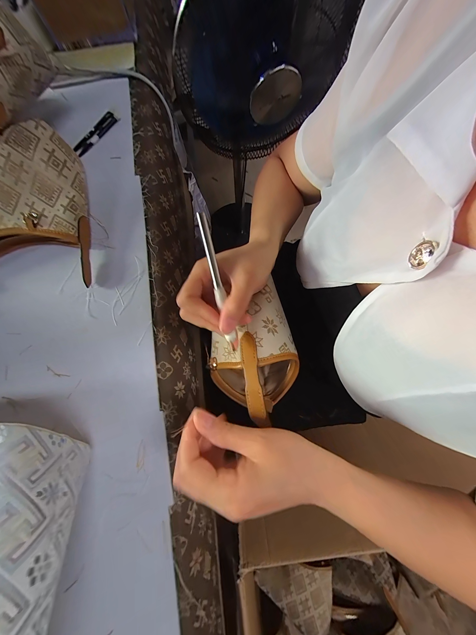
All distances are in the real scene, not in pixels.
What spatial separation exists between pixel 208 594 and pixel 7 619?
0.216 meters

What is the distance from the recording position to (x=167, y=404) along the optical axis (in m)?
0.273

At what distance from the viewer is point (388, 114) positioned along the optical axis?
0.170 m

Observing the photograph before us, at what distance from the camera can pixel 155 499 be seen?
250 millimetres

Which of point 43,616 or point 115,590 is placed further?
point 115,590

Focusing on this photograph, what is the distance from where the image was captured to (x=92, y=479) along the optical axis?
25.5 cm

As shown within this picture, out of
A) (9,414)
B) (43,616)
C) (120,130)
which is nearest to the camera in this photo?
(43,616)

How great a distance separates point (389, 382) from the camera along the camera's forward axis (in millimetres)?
208

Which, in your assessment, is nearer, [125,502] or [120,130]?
[125,502]

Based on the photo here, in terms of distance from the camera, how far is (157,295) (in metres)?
0.302

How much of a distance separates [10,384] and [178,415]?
8.52 inches

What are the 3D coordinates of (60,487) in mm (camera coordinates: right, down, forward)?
(-152, 145, 190)

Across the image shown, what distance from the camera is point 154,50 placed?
1.323ft

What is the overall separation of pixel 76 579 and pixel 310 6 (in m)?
0.834

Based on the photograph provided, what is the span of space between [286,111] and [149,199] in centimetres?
34.1

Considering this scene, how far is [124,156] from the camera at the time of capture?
346 mm

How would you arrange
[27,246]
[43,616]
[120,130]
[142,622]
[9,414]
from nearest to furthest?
[43,616]
[142,622]
[9,414]
[27,246]
[120,130]

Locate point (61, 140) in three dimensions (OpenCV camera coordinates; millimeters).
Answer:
(-229, -230, 289)

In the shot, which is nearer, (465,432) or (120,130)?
(465,432)

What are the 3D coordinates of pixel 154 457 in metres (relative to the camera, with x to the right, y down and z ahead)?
(-0.097, 0.162, 0.259)

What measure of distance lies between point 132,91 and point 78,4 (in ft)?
0.444

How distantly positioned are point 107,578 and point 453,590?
326 mm

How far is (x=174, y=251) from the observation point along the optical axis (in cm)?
34.6
